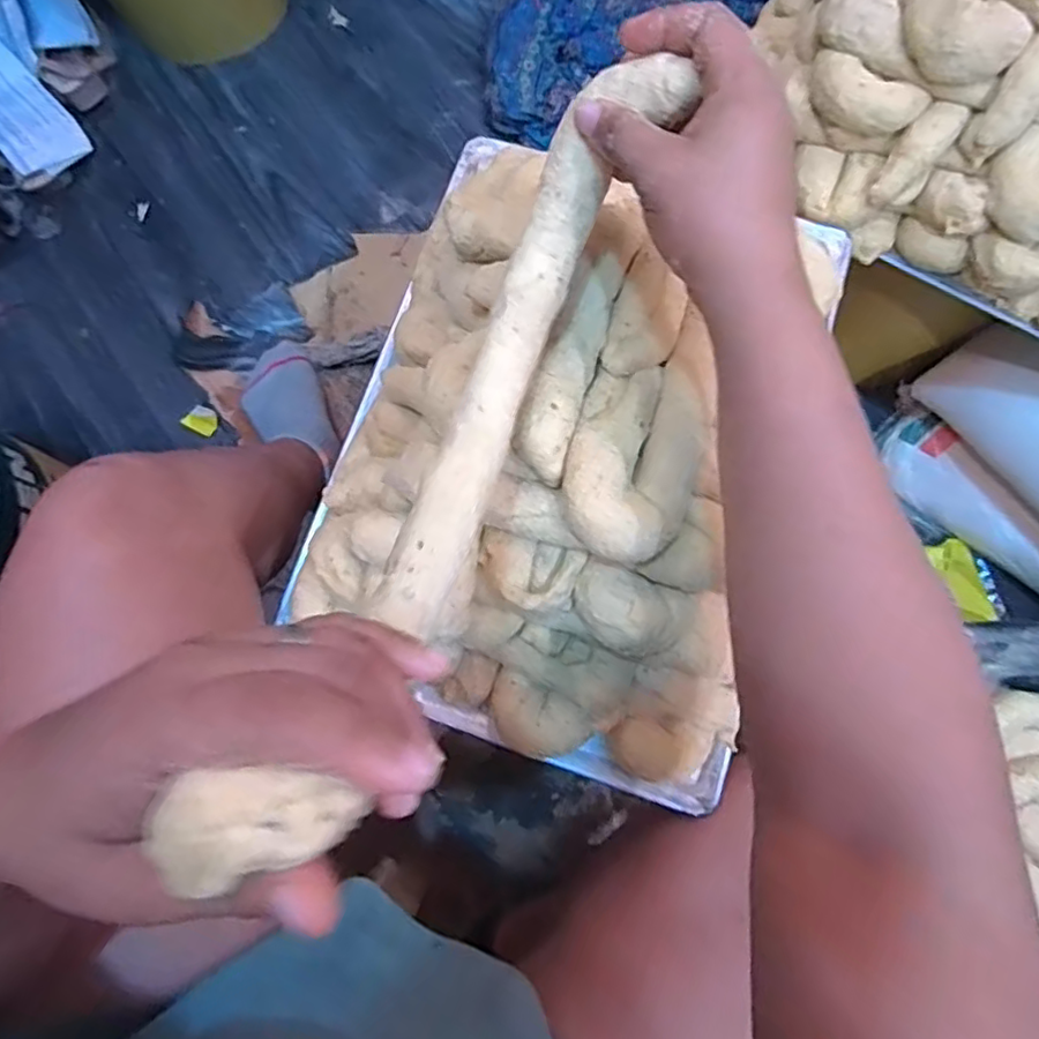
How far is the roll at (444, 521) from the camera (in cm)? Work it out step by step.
Edge pixels: (696, 66), (198, 901)
Real size ~ 36.2 cm
Size in pixels = sqrt((696 - 198)**2 + (901 - 66)**2) = 972 px
Focal length ~ 680 px
Distance from the camera = focal length * real size / size in pixels = 680 * 36.2 / 972 = 25.3 cm
